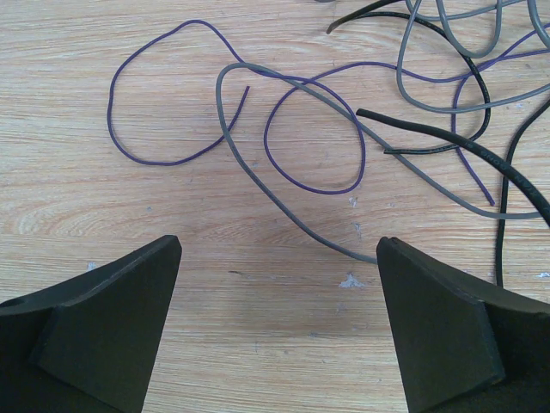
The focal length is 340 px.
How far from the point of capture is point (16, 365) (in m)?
0.061

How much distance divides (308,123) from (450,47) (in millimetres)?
100

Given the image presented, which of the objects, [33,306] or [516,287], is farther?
[516,287]

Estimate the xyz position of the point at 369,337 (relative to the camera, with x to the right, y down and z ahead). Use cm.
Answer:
(4.7, 6.5, 16.6)

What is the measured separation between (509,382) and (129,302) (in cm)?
9.8

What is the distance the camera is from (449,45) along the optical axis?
0.204m

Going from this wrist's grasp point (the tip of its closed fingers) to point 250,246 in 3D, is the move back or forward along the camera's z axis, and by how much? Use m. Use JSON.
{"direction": "forward", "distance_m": 0.035}

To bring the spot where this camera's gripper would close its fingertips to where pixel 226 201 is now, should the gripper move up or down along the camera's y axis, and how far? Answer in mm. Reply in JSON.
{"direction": "up", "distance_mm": 20}

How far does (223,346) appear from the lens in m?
0.172

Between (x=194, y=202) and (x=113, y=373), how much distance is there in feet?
0.371

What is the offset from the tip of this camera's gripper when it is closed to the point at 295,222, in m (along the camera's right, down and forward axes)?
(0.018, -0.009, 0.035)

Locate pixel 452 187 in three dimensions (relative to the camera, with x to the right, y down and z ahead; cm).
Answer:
(9.7, -1.0, 18.1)

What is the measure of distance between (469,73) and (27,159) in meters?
0.279

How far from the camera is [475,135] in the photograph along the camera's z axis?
0.185m

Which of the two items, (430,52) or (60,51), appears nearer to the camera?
(430,52)

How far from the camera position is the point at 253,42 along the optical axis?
22.0 centimetres

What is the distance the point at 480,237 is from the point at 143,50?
9.31 inches

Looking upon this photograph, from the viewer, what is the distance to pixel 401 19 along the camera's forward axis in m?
0.213

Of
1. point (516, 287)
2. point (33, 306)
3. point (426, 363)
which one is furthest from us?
point (516, 287)

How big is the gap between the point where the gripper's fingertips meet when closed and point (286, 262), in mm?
35

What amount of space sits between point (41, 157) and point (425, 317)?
23.4cm

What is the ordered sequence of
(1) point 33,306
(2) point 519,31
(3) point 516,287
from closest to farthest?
(1) point 33,306 < (3) point 516,287 < (2) point 519,31

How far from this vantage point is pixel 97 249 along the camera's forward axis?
0.634 feet

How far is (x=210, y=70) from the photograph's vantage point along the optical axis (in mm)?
218

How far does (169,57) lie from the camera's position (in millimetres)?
224

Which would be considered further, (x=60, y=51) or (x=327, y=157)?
(x=60, y=51)

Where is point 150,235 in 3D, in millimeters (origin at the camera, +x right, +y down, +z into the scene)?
(-70, 17, 192)
